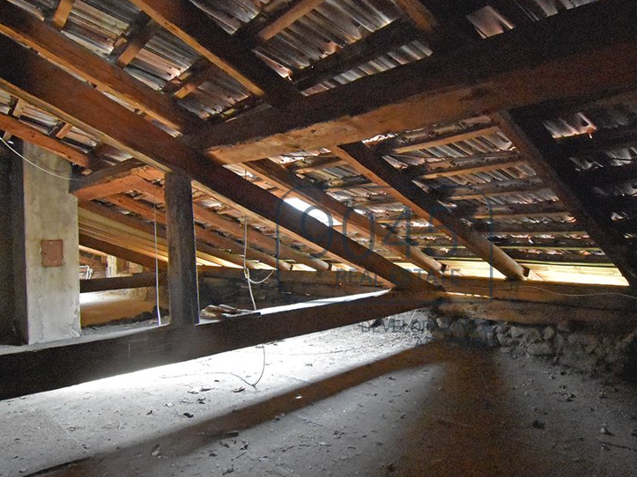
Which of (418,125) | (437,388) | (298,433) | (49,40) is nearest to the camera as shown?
(418,125)

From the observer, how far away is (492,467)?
2.30m

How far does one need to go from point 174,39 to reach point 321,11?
928 millimetres

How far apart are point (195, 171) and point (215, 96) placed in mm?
506

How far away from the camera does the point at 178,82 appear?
2.84m

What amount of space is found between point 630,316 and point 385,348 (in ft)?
8.27

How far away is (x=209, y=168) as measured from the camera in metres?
3.06

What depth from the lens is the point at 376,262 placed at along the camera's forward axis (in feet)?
13.9

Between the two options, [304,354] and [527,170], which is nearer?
[527,170]

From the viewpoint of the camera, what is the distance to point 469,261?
4937 mm

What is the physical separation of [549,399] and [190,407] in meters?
2.81

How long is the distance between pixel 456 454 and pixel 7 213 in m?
5.50

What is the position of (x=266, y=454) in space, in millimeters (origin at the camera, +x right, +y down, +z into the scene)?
(-299, 1321, 2655)

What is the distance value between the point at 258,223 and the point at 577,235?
3836 millimetres

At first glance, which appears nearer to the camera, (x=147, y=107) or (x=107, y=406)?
(x=147, y=107)

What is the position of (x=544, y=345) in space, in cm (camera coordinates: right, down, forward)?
(229, 108, 409)

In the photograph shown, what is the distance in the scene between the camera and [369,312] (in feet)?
13.7

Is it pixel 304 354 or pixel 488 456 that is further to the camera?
pixel 304 354

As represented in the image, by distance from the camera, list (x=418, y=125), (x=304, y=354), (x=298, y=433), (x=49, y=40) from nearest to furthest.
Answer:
(x=418, y=125) < (x=49, y=40) < (x=298, y=433) < (x=304, y=354)

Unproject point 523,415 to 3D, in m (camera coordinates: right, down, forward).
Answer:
(1.49, 1.28, 2.93)

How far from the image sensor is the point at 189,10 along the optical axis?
201 centimetres

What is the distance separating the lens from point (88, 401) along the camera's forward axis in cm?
371

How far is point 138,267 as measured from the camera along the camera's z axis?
11.6 m
